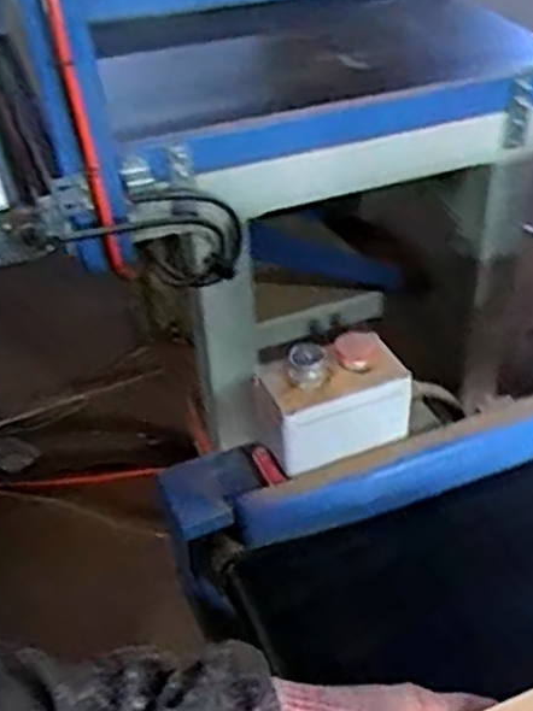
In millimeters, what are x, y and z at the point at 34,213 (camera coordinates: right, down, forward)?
(-353, -215, 1294)

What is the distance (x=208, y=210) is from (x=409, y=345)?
90.2cm

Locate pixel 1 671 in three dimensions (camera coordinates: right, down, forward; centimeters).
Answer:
(-13.9, 16.8, 43.4)

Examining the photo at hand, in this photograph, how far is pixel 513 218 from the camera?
1748mm

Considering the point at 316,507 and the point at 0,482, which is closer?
the point at 316,507

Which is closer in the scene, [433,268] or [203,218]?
[203,218]

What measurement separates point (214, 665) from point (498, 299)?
1.35 metres

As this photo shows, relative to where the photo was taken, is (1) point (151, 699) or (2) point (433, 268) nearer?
(1) point (151, 699)

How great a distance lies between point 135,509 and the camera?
1.99 meters

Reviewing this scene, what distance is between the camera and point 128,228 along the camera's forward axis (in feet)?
4.05

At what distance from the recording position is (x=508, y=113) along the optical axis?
1.46m

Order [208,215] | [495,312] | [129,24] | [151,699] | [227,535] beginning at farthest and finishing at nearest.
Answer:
1. [129,24]
2. [495,312]
3. [208,215]
4. [227,535]
5. [151,699]

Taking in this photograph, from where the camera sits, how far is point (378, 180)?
147.2 cm

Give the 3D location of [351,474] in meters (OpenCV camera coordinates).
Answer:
(0.078, 0.109, 0.735)

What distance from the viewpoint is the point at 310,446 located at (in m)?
0.72

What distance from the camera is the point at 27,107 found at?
2010 mm

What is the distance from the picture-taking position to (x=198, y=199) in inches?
52.26

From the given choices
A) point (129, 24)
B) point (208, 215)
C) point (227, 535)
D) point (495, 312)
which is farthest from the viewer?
point (129, 24)

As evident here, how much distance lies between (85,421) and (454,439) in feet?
4.91

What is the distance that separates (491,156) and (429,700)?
122.0 centimetres

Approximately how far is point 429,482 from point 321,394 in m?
0.14

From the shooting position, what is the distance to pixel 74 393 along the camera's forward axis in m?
2.32

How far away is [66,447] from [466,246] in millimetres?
1087
